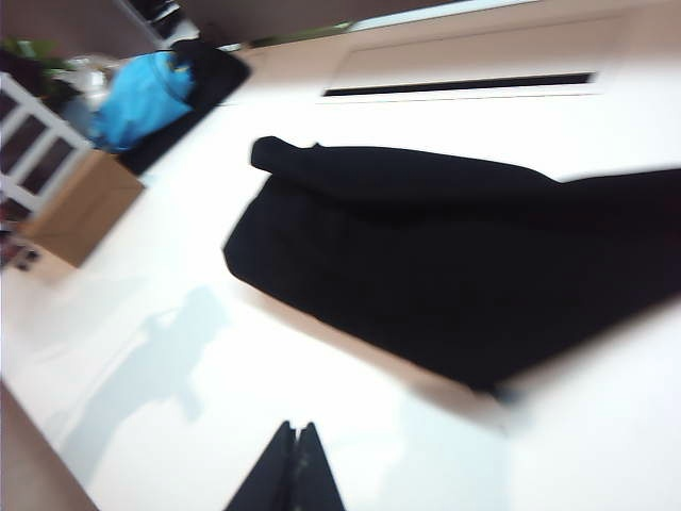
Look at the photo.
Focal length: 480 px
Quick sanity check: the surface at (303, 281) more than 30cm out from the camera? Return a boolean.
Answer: True
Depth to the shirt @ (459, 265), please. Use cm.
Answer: 38.6cm.
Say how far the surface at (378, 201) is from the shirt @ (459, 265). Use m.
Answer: 0.109m.
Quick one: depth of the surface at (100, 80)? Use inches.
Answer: 40.4in.
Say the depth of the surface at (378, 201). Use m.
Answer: 0.455m.
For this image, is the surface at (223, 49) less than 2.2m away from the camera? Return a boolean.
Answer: True
